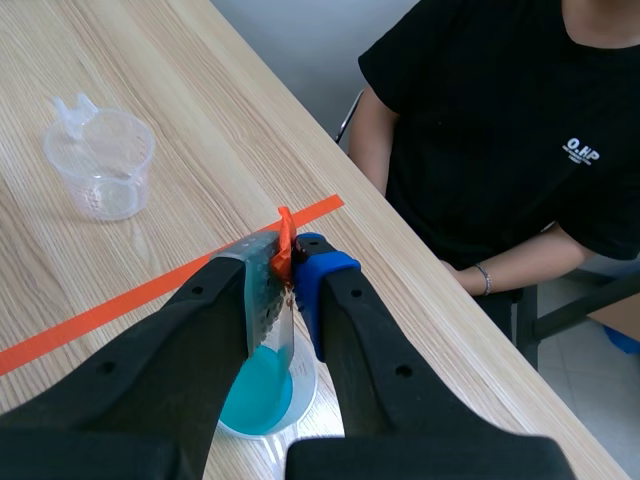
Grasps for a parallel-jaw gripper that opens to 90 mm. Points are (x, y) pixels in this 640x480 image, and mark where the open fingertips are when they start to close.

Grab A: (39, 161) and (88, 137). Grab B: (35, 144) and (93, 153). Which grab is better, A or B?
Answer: B

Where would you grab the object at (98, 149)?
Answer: [[122, 177], [159, 200]]

